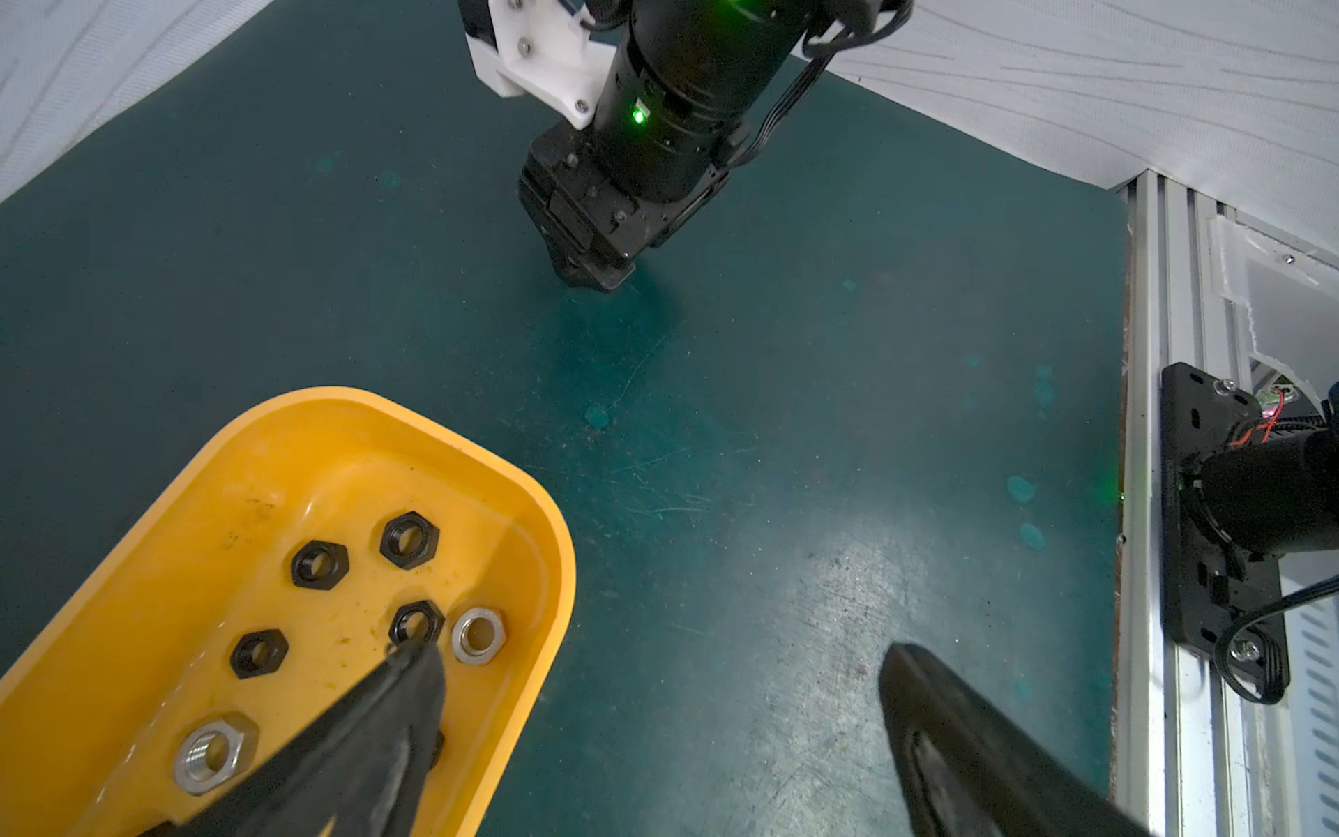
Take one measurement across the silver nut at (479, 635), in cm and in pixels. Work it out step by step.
Real span ≈ 2.4 cm
Edge pixels: (451, 641), (504, 631)
Apparent span = √((504 − 451)² + (641 − 631)²) = 54 px
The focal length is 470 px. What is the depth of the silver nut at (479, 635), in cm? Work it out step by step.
Distance from the camera = focal length × real span ÷ apparent span = 470 × 2.4 ÷ 54 = 20.9 cm
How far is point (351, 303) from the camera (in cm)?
28.6
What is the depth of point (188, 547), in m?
0.196
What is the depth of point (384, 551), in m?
0.230
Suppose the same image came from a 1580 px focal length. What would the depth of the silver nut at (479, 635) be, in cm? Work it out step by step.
Distance from the camera = focal length × real span ÷ apparent span = 1580 × 2.4 ÷ 54 = 70.2 cm
